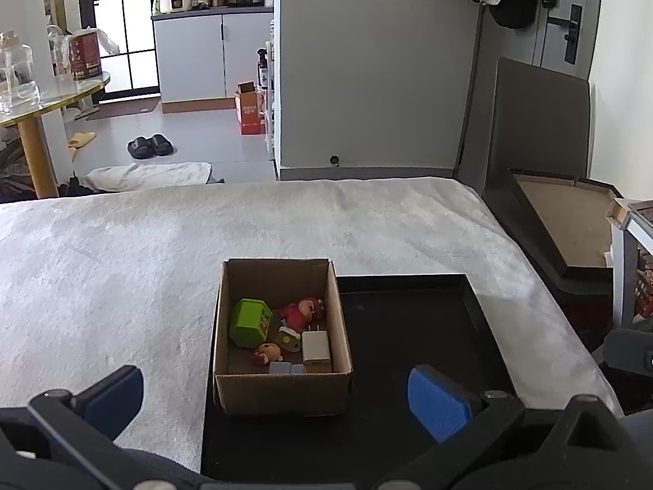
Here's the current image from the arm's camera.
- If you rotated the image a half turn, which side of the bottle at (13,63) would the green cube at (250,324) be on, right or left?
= left
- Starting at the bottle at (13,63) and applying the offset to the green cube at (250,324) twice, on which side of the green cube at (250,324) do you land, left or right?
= right
